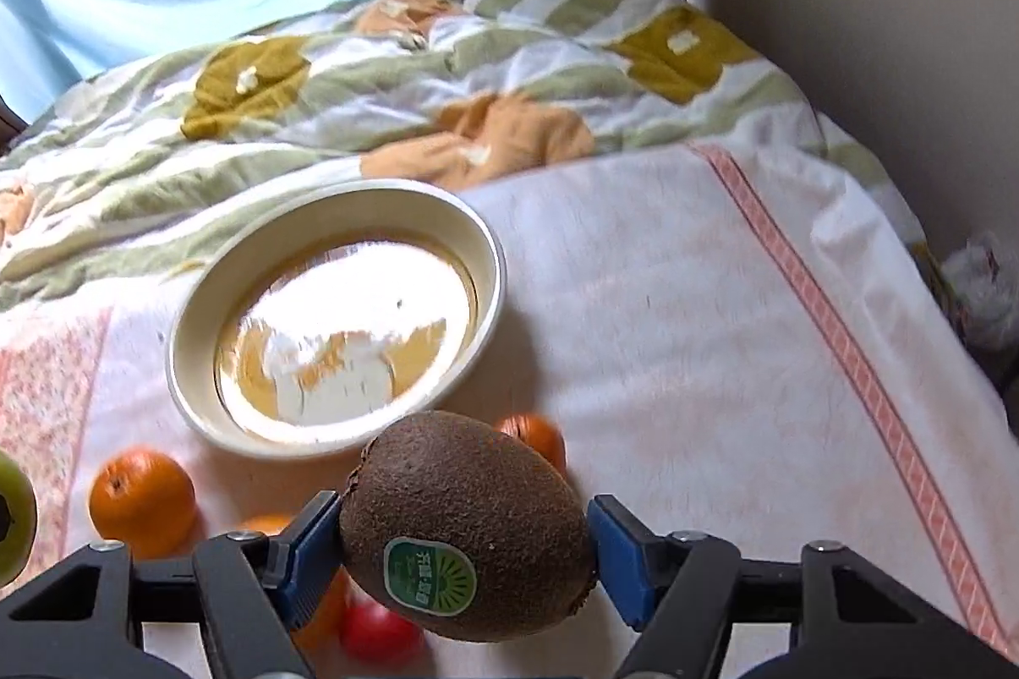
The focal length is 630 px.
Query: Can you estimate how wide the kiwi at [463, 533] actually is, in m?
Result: 0.054 metres
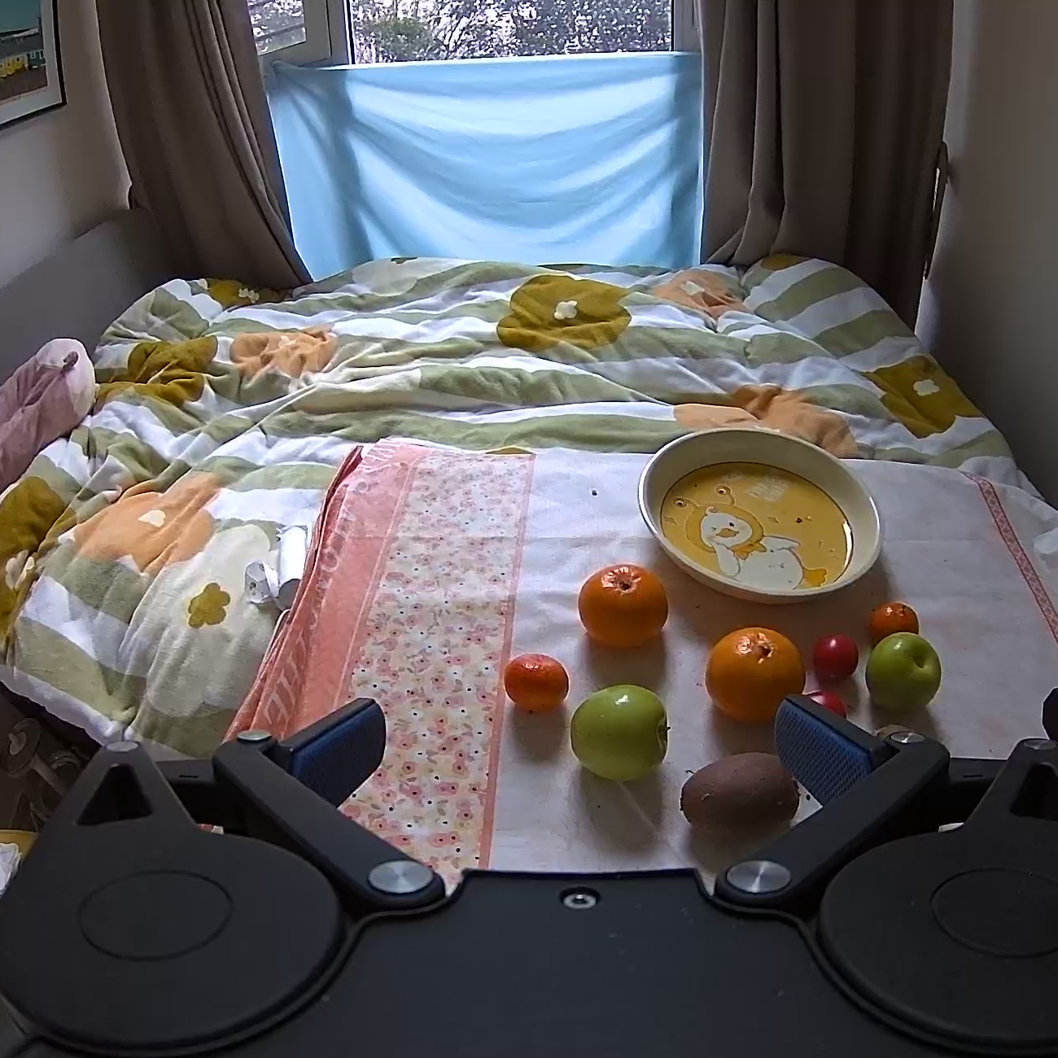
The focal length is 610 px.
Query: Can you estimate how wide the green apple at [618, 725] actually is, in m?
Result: 0.053 metres
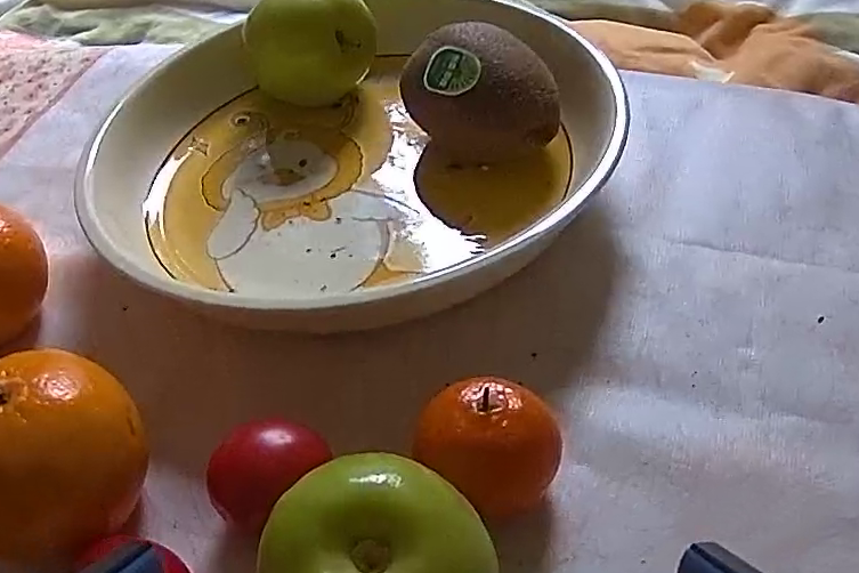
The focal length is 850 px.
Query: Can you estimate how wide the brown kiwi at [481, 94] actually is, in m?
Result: 0.049 metres
